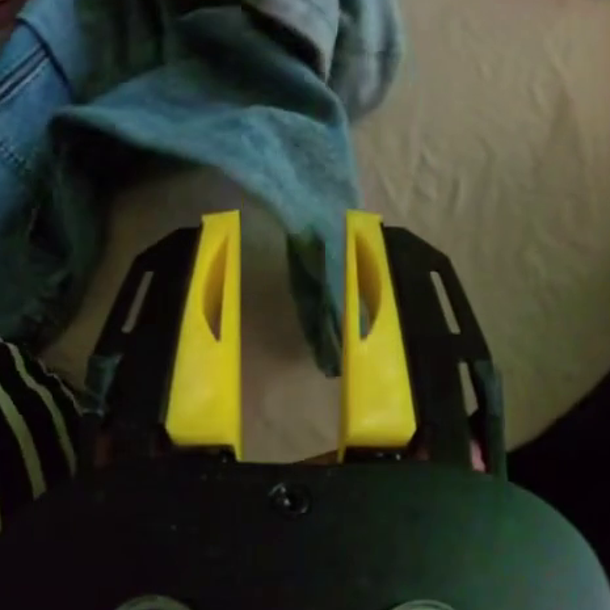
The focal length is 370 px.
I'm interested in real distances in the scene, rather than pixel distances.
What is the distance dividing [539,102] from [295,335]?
0.283m

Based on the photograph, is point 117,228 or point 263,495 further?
point 117,228

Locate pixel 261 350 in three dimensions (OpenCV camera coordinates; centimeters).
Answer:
(-3.5, 3.8, 30.1)

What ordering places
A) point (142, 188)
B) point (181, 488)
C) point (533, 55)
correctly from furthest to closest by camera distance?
1. point (142, 188)
2. point (533, 55)
3. point (181, 488)

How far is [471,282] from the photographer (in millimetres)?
265

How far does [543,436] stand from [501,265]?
0.465ft

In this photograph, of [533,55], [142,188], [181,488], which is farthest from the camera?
[142,188]

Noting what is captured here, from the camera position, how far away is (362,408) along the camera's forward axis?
0.233 ft

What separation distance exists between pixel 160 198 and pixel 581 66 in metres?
0.426

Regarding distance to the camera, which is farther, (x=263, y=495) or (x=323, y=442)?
(x=323, y=442)

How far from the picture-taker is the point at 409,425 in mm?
68

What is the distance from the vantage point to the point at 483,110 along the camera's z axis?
0.256 metres

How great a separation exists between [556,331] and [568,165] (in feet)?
0.435

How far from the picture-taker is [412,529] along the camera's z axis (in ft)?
0.164

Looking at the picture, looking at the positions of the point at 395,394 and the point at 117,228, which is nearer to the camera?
the point at 395,394

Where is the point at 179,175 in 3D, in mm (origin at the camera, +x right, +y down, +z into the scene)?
(-121, -121, 325)

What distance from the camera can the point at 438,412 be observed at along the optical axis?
2.78 inches

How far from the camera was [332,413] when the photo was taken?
28.7 cm

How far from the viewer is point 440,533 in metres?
0.049

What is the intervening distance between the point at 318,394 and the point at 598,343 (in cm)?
22.8

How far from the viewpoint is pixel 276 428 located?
0.975 ft

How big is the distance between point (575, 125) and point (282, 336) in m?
0.306

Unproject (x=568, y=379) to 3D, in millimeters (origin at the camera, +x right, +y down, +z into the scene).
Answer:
(205, 69, 252)
